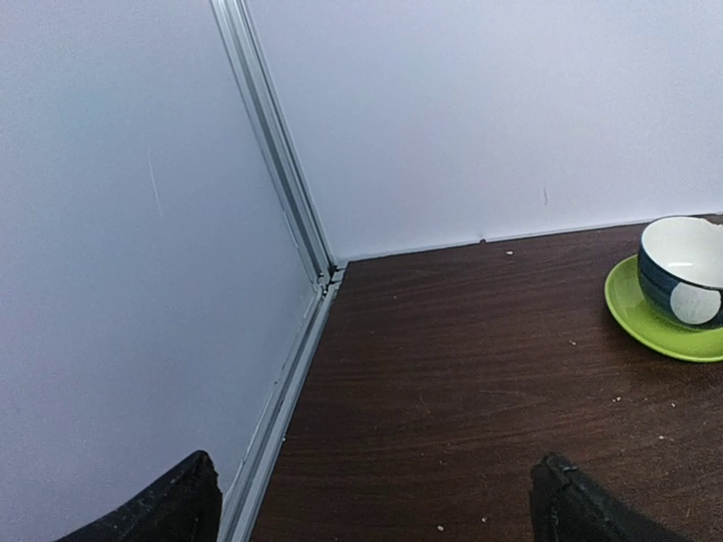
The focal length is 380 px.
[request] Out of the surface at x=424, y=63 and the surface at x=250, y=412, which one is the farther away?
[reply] the surface at x=424, y=63
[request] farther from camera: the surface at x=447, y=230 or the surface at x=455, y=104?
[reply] the surface at x=447, y=230
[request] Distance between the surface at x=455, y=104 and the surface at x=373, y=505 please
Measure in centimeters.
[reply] about 41 cm
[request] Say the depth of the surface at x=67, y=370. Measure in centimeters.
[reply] about 16 cm
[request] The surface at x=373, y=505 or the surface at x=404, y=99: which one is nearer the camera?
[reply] the surface at x=373, y=505
